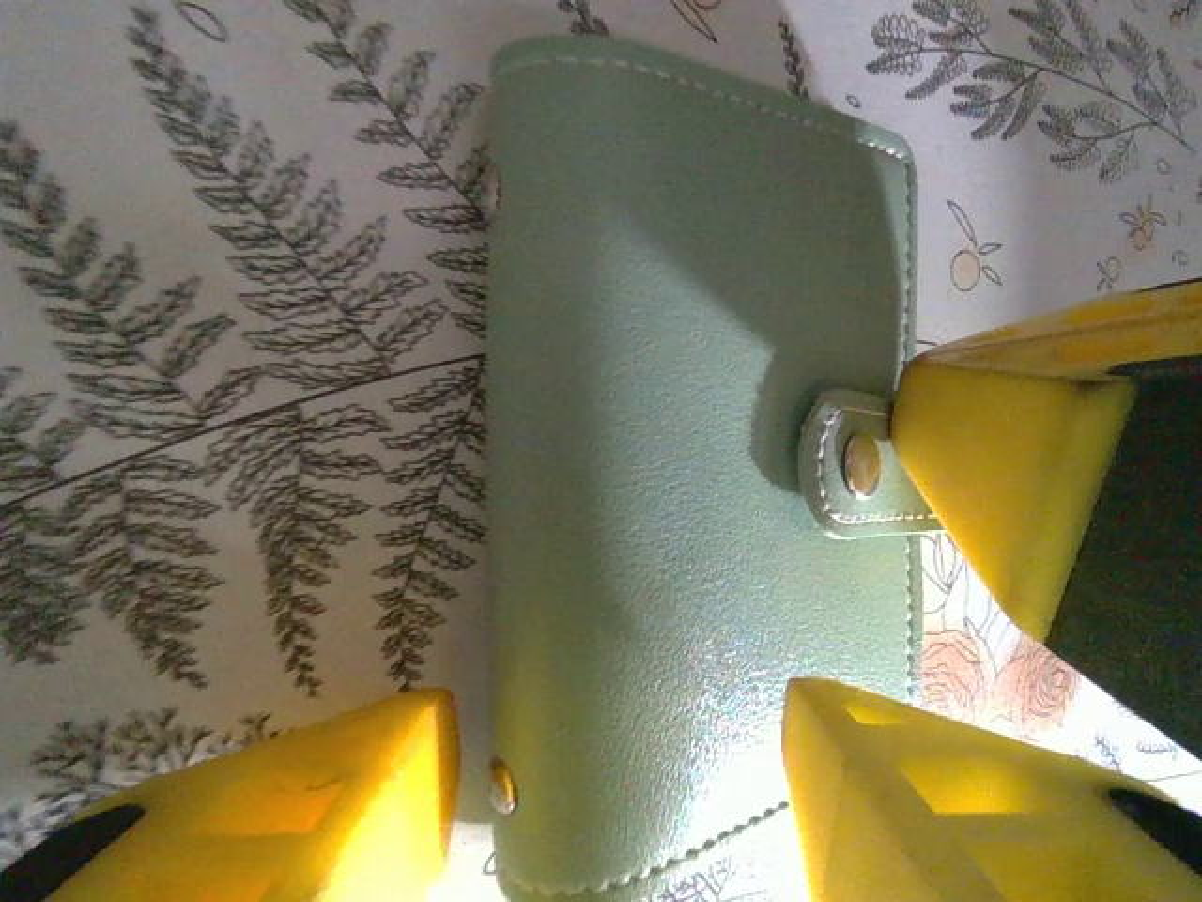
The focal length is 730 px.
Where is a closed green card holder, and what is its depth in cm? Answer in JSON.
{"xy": [697, 470], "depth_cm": 9.2}
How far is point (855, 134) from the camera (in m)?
0.107
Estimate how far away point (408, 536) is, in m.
0.094
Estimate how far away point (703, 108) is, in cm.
9.0
